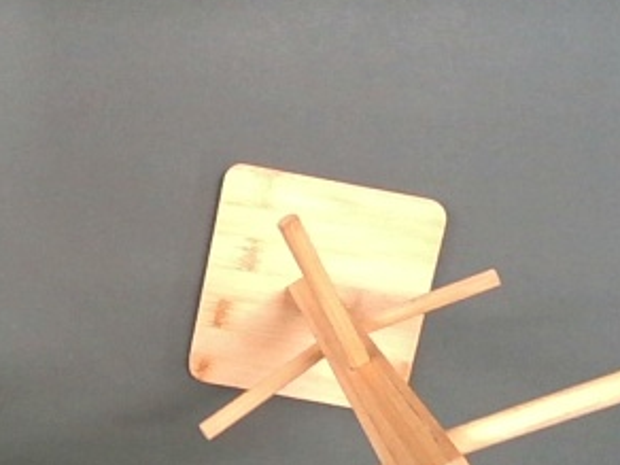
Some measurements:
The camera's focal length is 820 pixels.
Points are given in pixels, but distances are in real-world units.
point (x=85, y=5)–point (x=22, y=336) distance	24.6 centimetres
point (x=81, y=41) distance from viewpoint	57.0 centimetres
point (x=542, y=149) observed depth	63.1 centimetres
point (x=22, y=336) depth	58.7 centimetres
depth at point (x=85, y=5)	56.7 centimetres
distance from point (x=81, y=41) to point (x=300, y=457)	35.0 centimetres
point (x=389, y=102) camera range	61.0 centimetres
